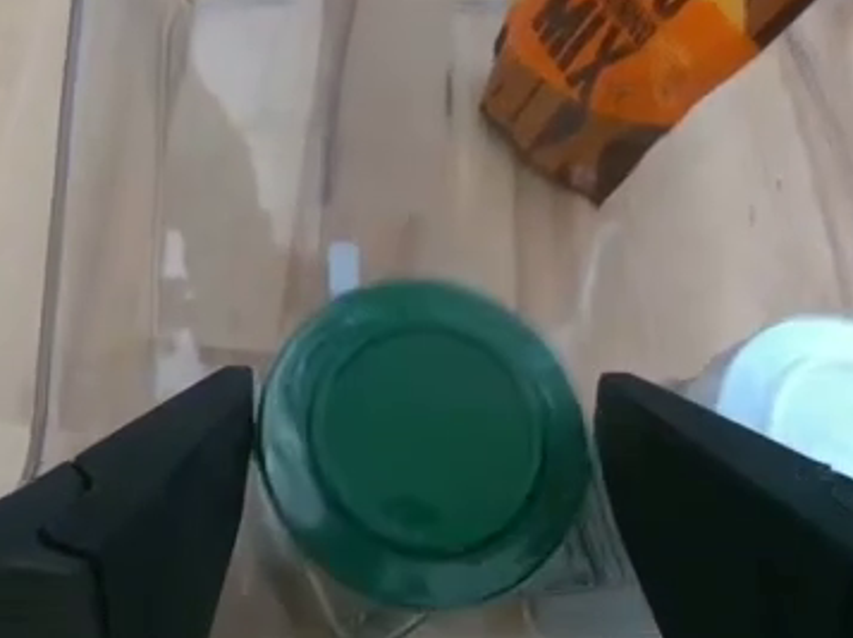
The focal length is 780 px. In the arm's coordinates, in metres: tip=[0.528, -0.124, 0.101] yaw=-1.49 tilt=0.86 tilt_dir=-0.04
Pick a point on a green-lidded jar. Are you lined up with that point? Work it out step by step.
Green-lidded jar: at (421, 438)
Going straight down, the gripper lands at: (442, 396)
Offset right in the image ≈ -0.005 m
Offset up in the image ≈ -0.009 m
Image right, in the arm's axes = (cos(yaw), sin(yaw)) = (cos(-1.49), sin(-1.49)) = (0.081, -0.997)
Image up, in the arm's axes = (-sin(yaw), cos(yaw)) = (0.997, 0.081)
Move = offset right × image right + offset up × image up = -0.005 × (0.081, -0.997) + (-0.009) × (0.997, 0.081) = (-0.009, 0.004) m
Target = tip + move = (0.528, -0.124) + (-0.009, 0.004) = (0.519, -0.120) m
Length of the move = √((-0.009)² + 0.004²) = 0.010 m
Lined up (within 0.02 m)? 0.010 < 0.02, so yes
